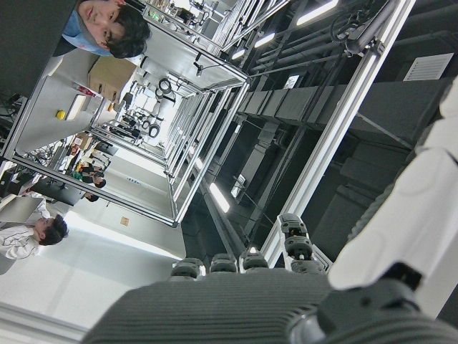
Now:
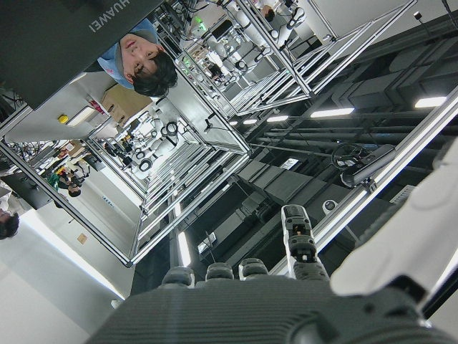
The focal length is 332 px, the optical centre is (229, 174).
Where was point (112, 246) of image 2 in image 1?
[154, 213]
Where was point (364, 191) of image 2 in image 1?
[373, 57]
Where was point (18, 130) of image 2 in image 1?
[24, 139]
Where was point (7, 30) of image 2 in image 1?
out of view
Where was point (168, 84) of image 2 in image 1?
[143, 38]
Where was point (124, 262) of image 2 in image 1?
[170, 224]
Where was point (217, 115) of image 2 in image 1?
[203, 54]
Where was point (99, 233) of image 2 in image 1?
[138, 206]
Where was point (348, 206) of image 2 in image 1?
[362, 76]
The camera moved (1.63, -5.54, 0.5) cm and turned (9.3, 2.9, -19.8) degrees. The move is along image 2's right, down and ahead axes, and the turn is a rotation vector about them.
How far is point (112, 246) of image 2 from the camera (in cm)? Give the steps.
In image 1: (154, 213)
Lens distortion: small
Corrected for the turn = (154, 213) rotated by (-9.3, -2.9, 19.8) degrees = (116, 237)
Shift in y = 237 - 246 = -9 px, too small to triangulate
Depth: about 204.7 cm
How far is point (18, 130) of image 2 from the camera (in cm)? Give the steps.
In image 1: (24, 139)
Lens distortion: small
Corrected for the turn = (24, 139) rotated by (-9.3, -2.9, 19.8) degrees = (20, 121)
Shift in y = 121 - 130 = -9 px, too small to triangulate
Depth: about 209.1 cm
